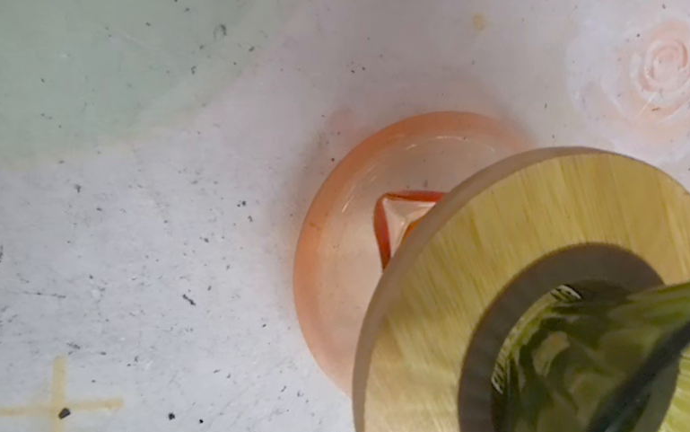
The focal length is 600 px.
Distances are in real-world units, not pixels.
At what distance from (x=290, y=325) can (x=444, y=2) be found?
120mm

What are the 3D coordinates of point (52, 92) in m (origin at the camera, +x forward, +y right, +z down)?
(0.204, -0.078, -0.034)

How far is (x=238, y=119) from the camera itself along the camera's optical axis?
0.21m

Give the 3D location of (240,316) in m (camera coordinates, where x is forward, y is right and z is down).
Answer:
(0.225, -0.031, 0.031)

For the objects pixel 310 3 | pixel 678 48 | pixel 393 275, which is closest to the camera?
pixel 393 275

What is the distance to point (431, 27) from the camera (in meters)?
0.21

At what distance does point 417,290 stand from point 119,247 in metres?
0.12

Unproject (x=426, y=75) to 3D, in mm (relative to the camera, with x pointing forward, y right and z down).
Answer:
(217, 30, -47)

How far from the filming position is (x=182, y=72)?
0.677ft

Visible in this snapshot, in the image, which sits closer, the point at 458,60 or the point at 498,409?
the point at 498,409

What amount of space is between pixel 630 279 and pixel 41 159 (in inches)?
6.67

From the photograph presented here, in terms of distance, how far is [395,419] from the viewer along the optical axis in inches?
5.00

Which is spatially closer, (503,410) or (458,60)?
(503,410)

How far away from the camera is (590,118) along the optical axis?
229mm

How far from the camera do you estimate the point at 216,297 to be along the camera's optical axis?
22.3 cm

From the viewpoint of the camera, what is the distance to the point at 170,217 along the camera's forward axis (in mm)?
215

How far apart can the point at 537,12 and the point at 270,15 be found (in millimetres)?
95

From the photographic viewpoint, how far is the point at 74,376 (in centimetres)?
22.2

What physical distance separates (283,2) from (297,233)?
7.2 centimetres

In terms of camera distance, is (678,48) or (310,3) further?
(678,48)

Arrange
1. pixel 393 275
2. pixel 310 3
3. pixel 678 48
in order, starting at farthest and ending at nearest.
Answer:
pixel 678 48 → pixel 310 3 → pixel 393 275

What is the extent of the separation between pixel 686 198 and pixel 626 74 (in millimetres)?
115

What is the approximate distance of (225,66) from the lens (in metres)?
0.21
